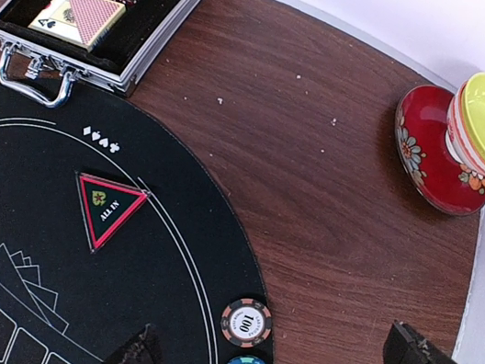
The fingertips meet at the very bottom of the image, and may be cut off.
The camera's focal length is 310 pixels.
Give me the side offset to the silver case at (74, 71), measured from the fingertips.
Answer:
0.175 metres left
Ignoring left-right and up-down, how far ahead of the fingers along the approach axis is the silver case at (74, 71)?
Answer:
0.180 metres
